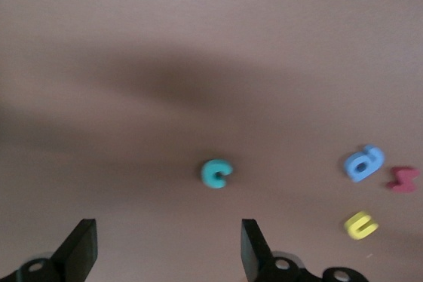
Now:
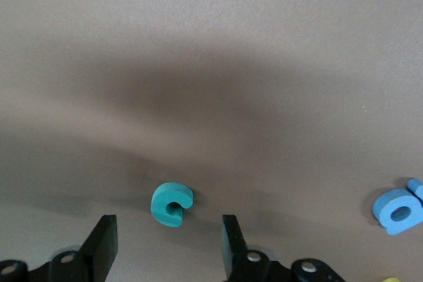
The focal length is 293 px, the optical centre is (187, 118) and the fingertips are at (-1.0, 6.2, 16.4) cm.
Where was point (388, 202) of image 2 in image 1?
[352, 161]
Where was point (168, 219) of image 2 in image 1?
[214, 182]
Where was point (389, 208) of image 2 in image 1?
[353, 165]
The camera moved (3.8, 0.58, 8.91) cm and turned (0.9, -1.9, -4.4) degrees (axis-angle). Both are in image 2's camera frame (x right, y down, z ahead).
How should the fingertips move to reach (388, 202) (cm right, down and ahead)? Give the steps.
Match in image 1: (352, 161)
Lens distortion: small
Without the rotation = (352, 161) rotated by (-0.9, 1.9, 4.4) degrees = (361, 180)
Parallax in x = 361 − 388 = -27 px
Pixels from centre = 361 − 187 = 174 px
Depth = (focal length × move right − pixels from centre × move ahead) / parallax = (293 × 3.8 − 174 × 8.91) / (-27) = (1113.4 − 1550.34) / (-27) = -436.94 / (-27) = 16.2 cm
Right of the camera ≈ 11.3 cm
Down from the camera ≈ 4.7 cm
Offset = (right, down, depth) − fingertips = (11.3, 4.7, 16.2) − (-1.0, 6.2, 16.4) = (12.3, -1.5, -0.2) cm
Is that point where the fingertips would close? no
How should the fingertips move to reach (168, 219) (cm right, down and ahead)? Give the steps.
Match in image 1: (214, 182)
Lens distortion: small
Without the rotation = (214, 182) rotated by (-0.9, 1.9, 4.4) degrees = (219, 189)
Parallax in x = 219 − 168 = 51 px
Pixels from centre = 219 − 187 = 32 px
Depth = (focal length × move right − pixels from centre × move ahead) / parallax = (293 × 3.8 − 32 × 8.91) / 51 = (1113.4 − 285.12) / 51 = 828.28 / 51 = 16.2 cm
Right of the camera = (x − centre x) × depth / focal length = (168 − 187) × 16.2 / 293 = -1.1 cm
Down from the camera = (y − centre y) × depth / focal length = (219 − 118) × 16.2 / 293 = 5.6 cm
Offset = (right, down, depth) − fingertips = (-1.1, 5.6, 16.2) − (-1.0, 6.2, 16.4) = (-0.1, -0.6, -0.2) cm
Is that point where the fingertips would close? yes
